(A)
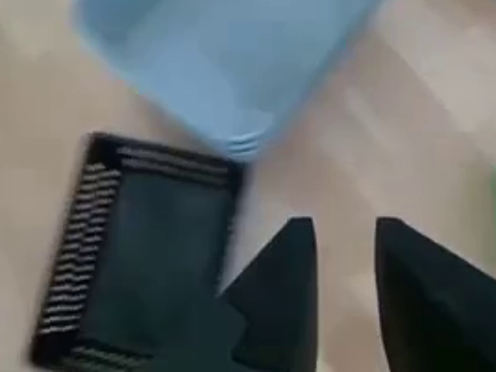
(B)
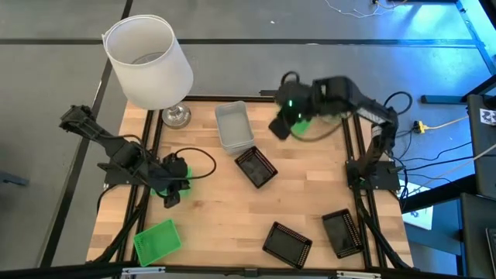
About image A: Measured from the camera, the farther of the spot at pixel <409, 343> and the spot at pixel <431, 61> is the spot at pixel <431, 61>.
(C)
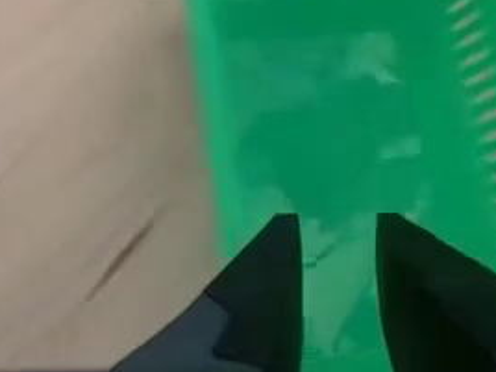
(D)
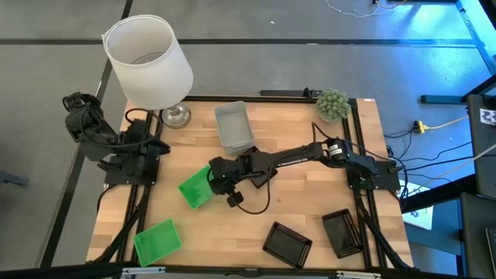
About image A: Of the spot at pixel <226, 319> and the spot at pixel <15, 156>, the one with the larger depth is the spot at pixel <15, 156>.
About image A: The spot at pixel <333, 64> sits 41.3 centimetres from the camera.
